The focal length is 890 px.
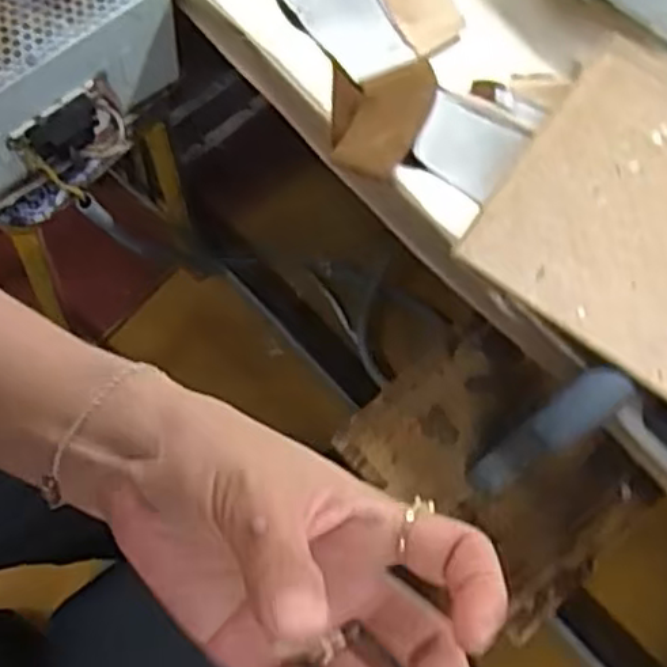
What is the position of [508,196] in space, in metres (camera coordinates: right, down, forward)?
(0.139, -0.110, 0.727)

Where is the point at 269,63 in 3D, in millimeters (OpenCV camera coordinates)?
(-60, -250, 813)

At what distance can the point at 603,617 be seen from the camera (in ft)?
4.51

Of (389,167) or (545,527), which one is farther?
(545,527)

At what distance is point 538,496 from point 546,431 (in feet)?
0.86

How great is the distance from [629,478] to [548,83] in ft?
1.33

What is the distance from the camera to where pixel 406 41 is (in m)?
0.82

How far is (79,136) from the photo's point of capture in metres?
0.84

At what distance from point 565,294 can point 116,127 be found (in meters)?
0.46

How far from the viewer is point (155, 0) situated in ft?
2.69

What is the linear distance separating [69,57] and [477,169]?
382 mm

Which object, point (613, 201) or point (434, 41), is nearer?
point (613, 201)

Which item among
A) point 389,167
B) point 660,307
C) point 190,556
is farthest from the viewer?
point 389,167

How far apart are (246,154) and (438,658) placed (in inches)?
50.17

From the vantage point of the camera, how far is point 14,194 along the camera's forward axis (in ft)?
2.92

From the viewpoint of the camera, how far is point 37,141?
32.45 inches

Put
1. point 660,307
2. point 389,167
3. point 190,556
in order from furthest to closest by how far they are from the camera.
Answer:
1. point 389,167
2. point 660,307
3. point 190,556

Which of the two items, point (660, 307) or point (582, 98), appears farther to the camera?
point (582, 98)

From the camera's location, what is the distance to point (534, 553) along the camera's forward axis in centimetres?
91.5

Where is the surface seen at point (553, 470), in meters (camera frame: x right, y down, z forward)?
(0.222, 0.139, 0.941)

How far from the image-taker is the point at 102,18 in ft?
2.62

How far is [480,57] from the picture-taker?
2.747ft

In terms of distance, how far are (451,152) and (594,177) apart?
0.400 ft
